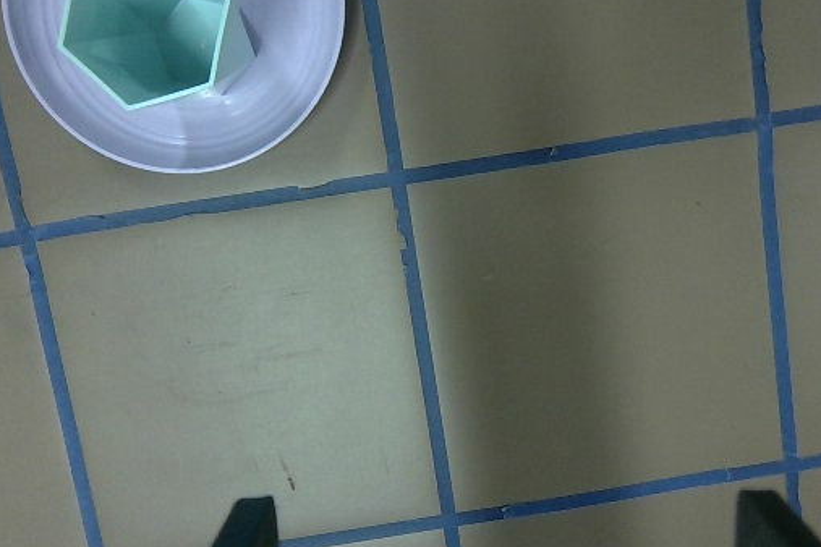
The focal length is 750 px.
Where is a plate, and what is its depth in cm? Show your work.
Pixel: (277, 76)
Opposite edges: (4, 11), (344, 11)
Size in pixels = 344 - 4 = 340 px
Real size ≈ 20.2 cm
Depth = focal length · real size / size in pixels = 750 · 20.2 / 340 = 44.6 cm
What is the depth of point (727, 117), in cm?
49.2
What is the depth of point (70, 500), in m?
0.513
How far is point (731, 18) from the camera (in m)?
0.483
